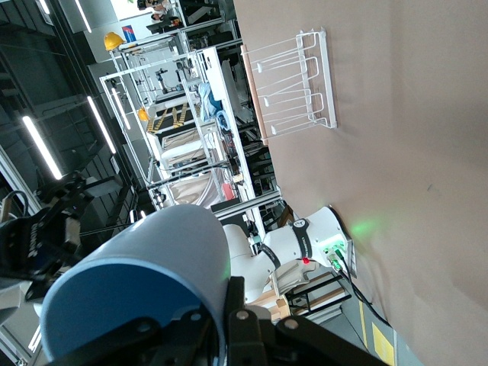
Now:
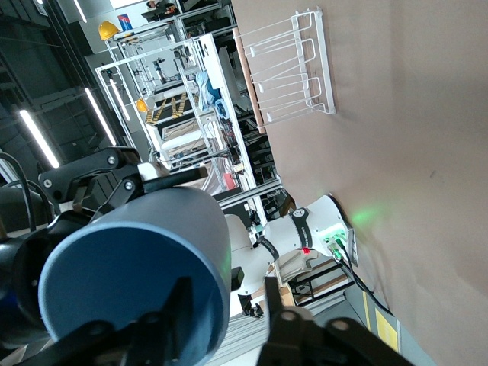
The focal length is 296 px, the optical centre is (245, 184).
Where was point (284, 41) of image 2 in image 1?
[288, 58]
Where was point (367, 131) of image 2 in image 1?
[368, 145]
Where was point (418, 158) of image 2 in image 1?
[416, 173]
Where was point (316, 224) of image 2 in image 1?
[316, 235]
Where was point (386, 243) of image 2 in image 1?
[384, 254]
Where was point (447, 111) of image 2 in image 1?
[444, 129]
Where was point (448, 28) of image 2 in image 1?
[444, 53]
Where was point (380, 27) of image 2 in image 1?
[381, 49]
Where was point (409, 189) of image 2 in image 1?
[408, 202]
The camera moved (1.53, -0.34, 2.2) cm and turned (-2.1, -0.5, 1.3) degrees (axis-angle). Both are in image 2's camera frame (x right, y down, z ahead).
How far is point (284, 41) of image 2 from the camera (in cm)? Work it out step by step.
Match in image 1: (288, 58)
Lens distortion: small
Corrected for the turn = (288, 58) rotated by (2.1, 0.5, -1.3) degrees = (288, 44)
Parallax in x = 288 - 284 = 4 px, too small to triangulate
Depth by eye ≈ 80.9 cm
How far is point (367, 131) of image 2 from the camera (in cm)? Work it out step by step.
Match in image 1: (368, 145)
Lens distortion: small
Corrected for the turn = (368, 145) rotated by (2.1, 0.5, -1.3) degrees = (371, 131)
Parallax in x = 371 - 367 = 4 px, too small to triangulate
Depth by eye ≈ 60.7 cm
